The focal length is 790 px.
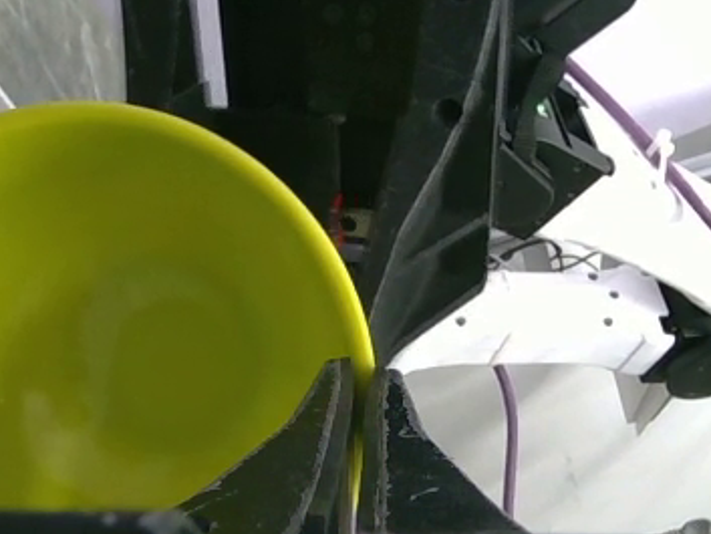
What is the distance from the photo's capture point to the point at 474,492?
86 millimetres

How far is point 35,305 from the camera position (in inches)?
7.16

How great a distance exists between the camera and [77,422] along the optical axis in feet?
0.619

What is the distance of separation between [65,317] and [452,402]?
107.1 cm

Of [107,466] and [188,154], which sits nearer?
[188,154]

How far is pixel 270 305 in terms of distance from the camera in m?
0.178

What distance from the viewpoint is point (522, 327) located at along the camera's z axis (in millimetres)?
491

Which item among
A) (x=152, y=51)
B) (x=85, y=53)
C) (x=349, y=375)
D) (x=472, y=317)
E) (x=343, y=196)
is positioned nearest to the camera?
(x=349, y=375)

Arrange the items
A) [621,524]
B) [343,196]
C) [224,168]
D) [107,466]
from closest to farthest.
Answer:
[224,168]
[107,466]
[343,196]
[621,524]

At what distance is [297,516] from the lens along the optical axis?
7.8cm

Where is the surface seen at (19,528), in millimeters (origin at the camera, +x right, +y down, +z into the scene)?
(-14, 11, 34)

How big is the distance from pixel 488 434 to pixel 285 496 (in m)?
1.230

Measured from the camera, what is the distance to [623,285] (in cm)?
51.4

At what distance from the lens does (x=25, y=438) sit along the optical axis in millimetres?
183

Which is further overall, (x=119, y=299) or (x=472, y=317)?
(x=472, y=317)

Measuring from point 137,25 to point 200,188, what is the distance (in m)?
0.094

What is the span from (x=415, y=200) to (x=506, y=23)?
2.14 inches

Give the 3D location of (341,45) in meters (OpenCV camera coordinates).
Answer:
(-0.004, -0.066, 0.238)

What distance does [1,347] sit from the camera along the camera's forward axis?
0.589 feet

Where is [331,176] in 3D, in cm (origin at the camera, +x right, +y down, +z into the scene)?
(-0.7, -2.9, 25.3)

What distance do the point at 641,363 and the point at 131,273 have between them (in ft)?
1.386

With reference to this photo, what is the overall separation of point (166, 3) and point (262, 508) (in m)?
0.188

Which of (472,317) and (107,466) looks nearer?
(107,466)
